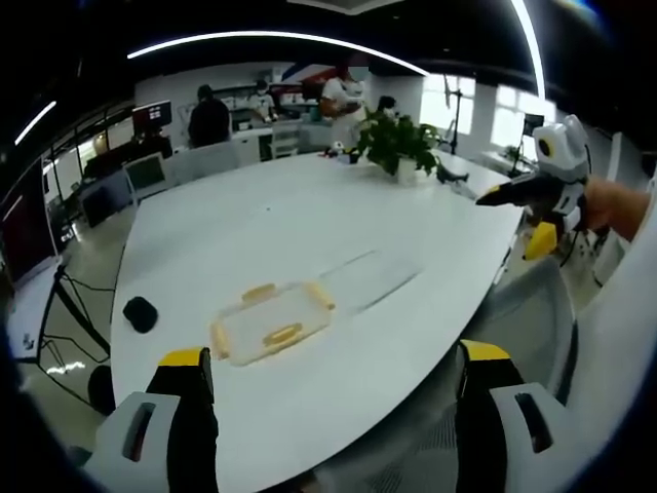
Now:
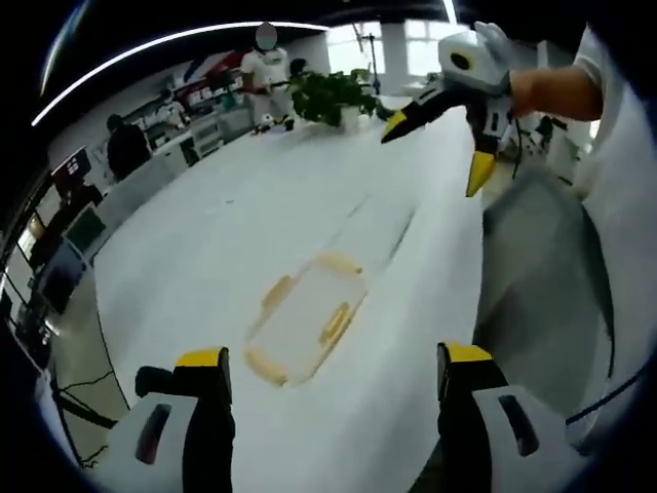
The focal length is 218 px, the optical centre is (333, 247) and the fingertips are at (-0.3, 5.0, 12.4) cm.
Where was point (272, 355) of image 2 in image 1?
[231, 335]
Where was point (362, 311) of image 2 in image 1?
[315, 338]
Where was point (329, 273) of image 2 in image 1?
[305, 298]
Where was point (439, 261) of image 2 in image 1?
[408, 327]
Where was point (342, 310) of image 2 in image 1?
[293, 328]
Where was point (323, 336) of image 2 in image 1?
[267, 339]
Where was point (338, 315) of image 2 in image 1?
[287, 330]
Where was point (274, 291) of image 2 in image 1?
[256, 291]
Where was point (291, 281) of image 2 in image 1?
[274, 291]
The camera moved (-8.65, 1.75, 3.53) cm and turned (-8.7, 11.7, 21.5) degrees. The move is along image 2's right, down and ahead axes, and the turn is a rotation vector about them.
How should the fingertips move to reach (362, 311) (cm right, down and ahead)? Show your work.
Match in image 1: (315, 338)
Lens distortion: small
With the camera's turn undone = (315, 338) rotated by (8.7, -11.7, -21.5) degrees = (300, 312)
Disparity in x = 300 - 362 = -62 px
Pixels from centre = 300 - 333 = -33 px
Depth = (focal length * move right - pixels from centre * move ahead) / disparity = (218 * (-8.65) - (-33) * 3.53) / (-62) = (-1885.7 - (-116.49)) / (-62) = -1769.21 / (-62) = 28.5 cm
Right of the camera: about 3.9 cm
Down from the camera: about 8.7 cm
Offset = (right, down, depth) - fingertips = (3.9, 8.7, 28.5) - (-0.3, 5.0, 12.4) = (4.2, 3.7, 16.1) cm
Would closing now pinch that exact spot? no
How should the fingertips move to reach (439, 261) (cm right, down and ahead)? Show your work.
Match in image 1: (408, 327)
Lens distortion: small
With the camera's turn undone = (408, 327) rotated by (8.7, -11.7, -21.5) degrees = (376, 267)
Disparity in x = 376 - 439 = -63 px
Pixels from centre = 376 - 333 = 43 px
Depth = (focal length * move right - pixels from centre * move ahead) / disparity = (218 * (-8.65) - 43 * 3.53) / (-63) = (-1885.7 - 151.79) / (-63) = -2037.49 / (-63) = 32.3 cm
Right of the camera: about 17.1 cm
Down from the camera: about 2.3 cm
Offset = (right, down, depth) - fingertips = (17.1, 2.3, 32.3) - (-0.3, 5.0, 12.4) = (17.4, -2.7, 19.9) cm
Would closing now pinch that exact spot? no
